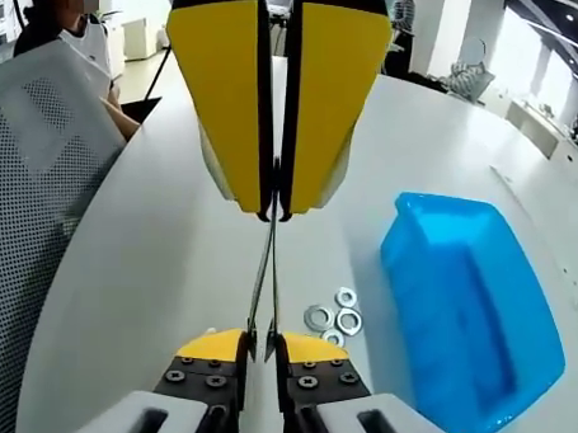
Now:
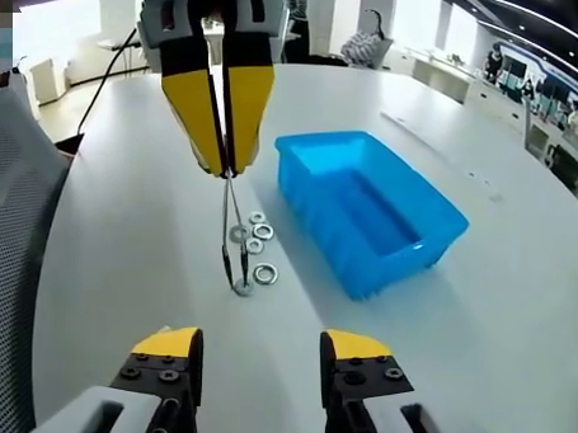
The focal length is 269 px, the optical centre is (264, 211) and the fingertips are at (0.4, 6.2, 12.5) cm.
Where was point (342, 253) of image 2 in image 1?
[438, 387]
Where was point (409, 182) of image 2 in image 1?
[524, 288]
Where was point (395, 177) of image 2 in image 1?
[511, 275]
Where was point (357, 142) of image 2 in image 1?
[482, 217]
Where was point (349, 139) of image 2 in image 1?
[476, 210]
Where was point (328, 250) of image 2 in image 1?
[420, 372]
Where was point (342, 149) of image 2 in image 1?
[465, 221]
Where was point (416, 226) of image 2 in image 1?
[513, 354]
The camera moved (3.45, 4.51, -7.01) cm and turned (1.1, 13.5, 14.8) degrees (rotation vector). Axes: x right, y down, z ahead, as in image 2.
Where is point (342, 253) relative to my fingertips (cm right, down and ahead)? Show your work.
Match in image 1: (438, 387)
Lens distortion: too large to triangulate
Estimated depth ≈ 18.6 cm
Right of the camera ≈ 5.6 cm
Down from the camera ≈ 3.0 cm
Offset = (right, down, depth) − fingertips = (5.6, 3.0, 18.6) − (0.4, 6.2, 12.5) = (5.2, -3.2, 6.1) cm
Between the fingers? no
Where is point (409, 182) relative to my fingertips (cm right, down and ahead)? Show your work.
Match in image 1: (524, 288)
Lens distortion: too large to triangulate
Estimated depth ≈ 24.2 cm
Right of the camera ≈ 14.6 cm
Down from the camera ≈ -2.9 cm
Offset = (right, down, depth) − fingertips = (14.6, -2.9, 24.2) − (0.4, 6.2, 12.5) = (14.2, -9.1, 11.7) cm
Between the fingers? no
